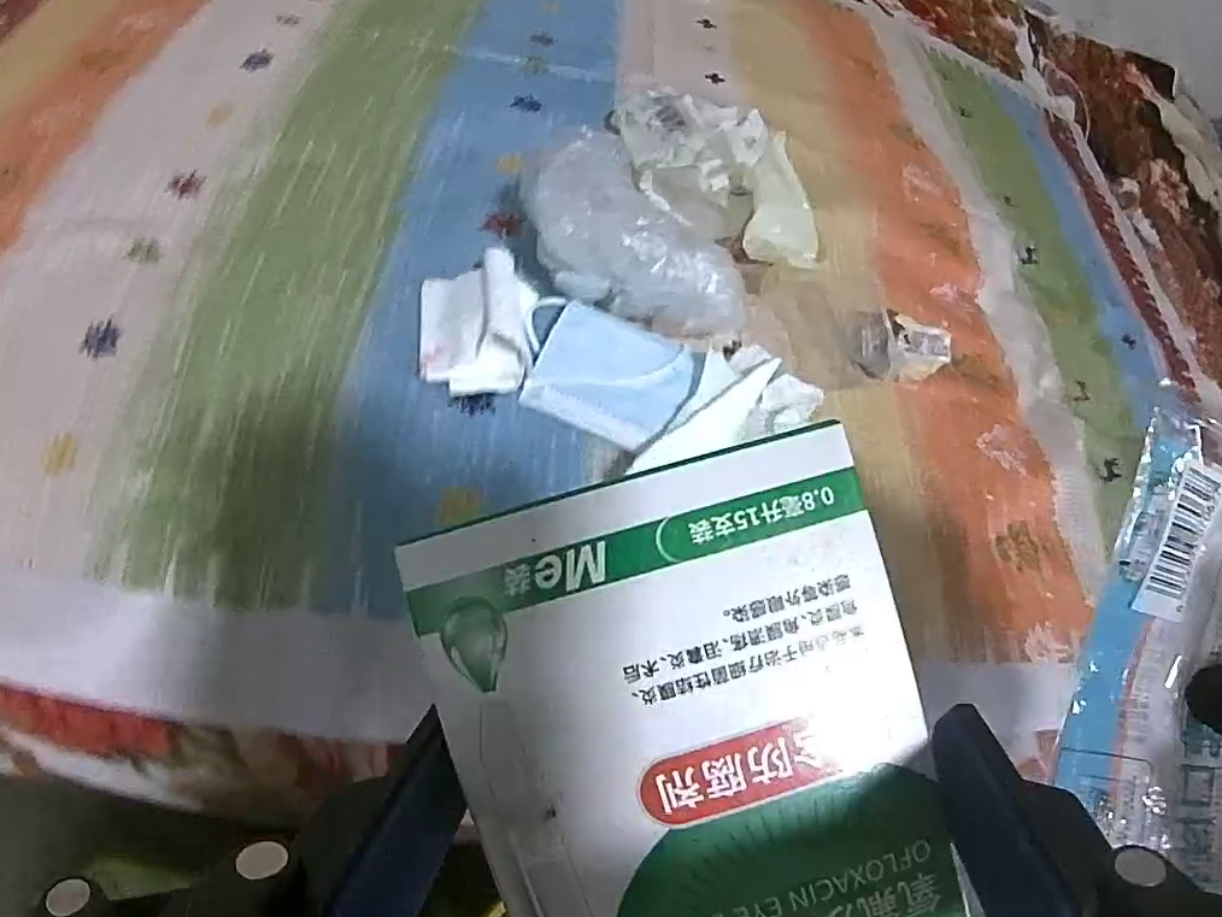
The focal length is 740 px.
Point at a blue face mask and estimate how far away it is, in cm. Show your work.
Pixel: (606, 378)
Endpoints: (542, 347), (681, 408)
Apparent span = sqrt((681 - 542)^2 + (408 - 347)^2) = 152 px
True span ≈ 7.4 cm
Distance = focal length * true span / apparent span = 740 * 7.4 / 152 = 36.0 cm
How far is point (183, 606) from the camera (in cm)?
24.0
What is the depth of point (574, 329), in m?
0.348
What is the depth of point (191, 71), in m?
0.329
